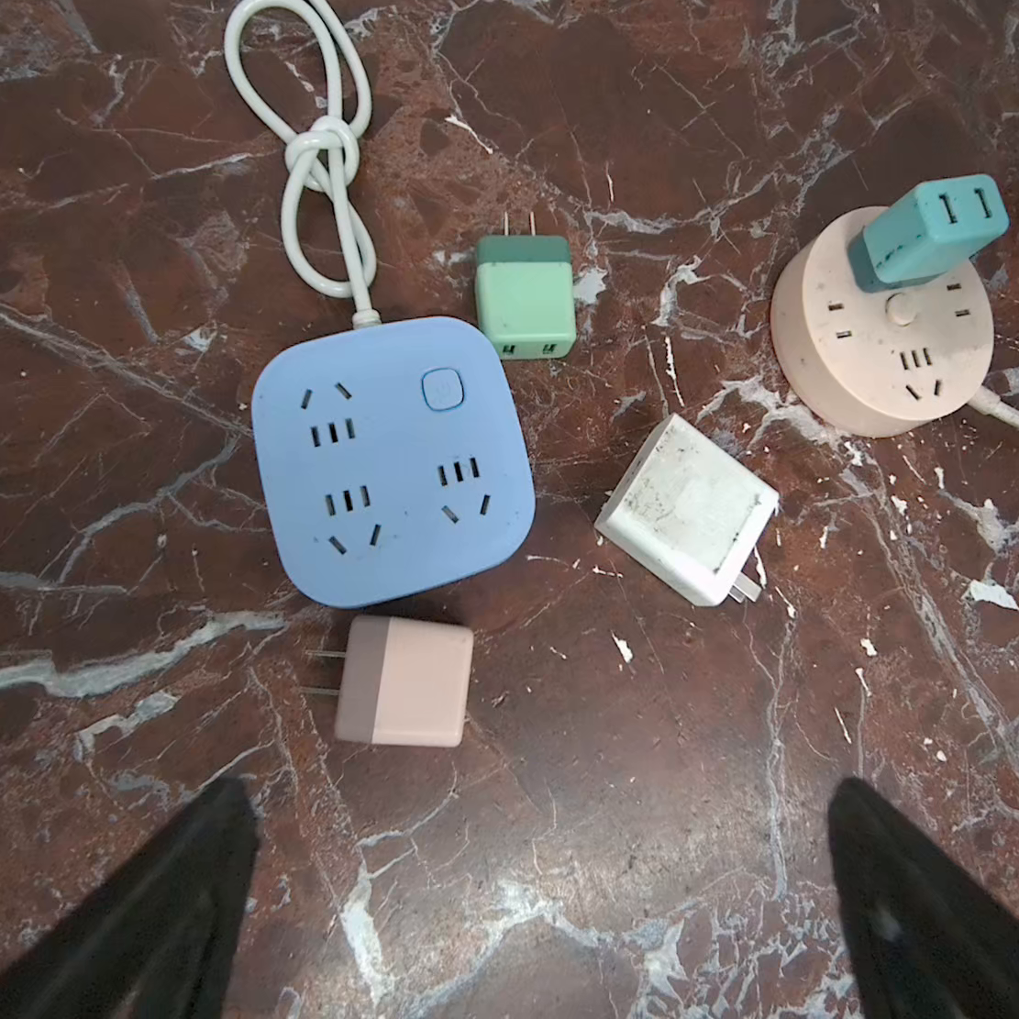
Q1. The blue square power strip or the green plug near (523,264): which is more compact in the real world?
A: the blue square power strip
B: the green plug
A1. B

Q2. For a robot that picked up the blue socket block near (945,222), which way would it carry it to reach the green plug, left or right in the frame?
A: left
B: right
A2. A

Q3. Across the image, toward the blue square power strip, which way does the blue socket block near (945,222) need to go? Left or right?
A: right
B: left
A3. B

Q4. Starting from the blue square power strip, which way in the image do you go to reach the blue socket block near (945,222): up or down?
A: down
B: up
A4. B

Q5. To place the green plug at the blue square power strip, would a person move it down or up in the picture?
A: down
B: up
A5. A

